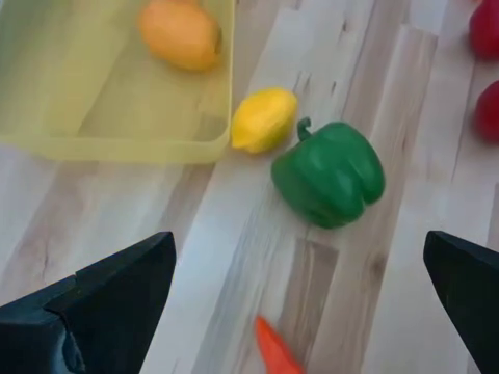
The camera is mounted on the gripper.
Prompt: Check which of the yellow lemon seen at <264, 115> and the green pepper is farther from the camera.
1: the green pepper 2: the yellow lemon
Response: 2

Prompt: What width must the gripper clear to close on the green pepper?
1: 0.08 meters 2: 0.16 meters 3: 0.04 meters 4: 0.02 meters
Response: 1

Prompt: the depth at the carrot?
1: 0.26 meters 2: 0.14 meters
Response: 1

